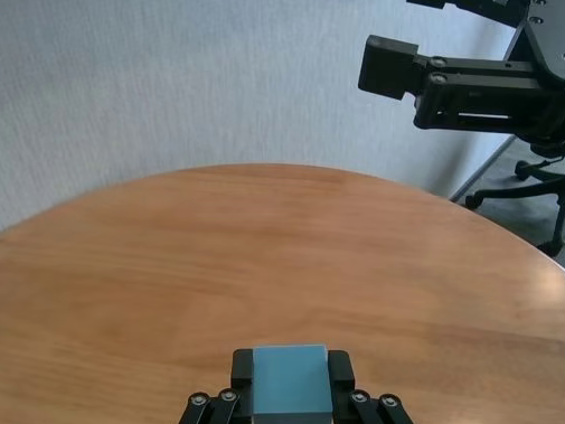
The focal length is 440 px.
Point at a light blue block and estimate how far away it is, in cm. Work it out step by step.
Position in the image: (292, 386)
Edges: (253, 396), (330, 396)
Size in pixels = 330 − 253 = 77 px
Actual size ≈ 2.8 cm
Distance from the camera = focal length × actual size / size in pixels = 440 × 2.8 / 77 = 16.0 cm
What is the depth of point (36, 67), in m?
0.416
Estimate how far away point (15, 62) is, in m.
0.400
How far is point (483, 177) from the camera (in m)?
1.975
